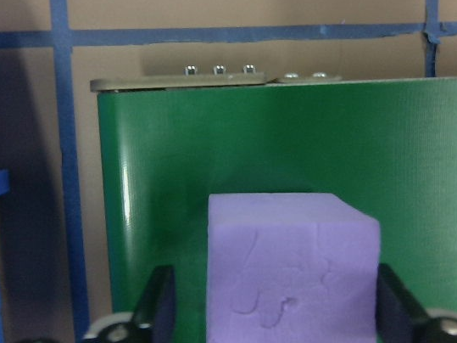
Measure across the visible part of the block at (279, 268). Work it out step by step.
Real span ≈ 6.2 cm
Edges: (207, 268), (377, 268)
Span in pixels = 377 - 207 = 170 px
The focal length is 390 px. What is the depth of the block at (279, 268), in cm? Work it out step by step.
Distance = focal length · real span / span in pixels = 390 · 6.2 / 170 = 14.2 cm
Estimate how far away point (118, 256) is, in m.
0.18
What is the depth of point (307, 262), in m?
0.14
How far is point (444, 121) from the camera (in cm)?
19.8
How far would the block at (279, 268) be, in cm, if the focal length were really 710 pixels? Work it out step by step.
Distance = focal length · real span / span in pixels = 710 · 6.2 / 170 = 25.9 cm
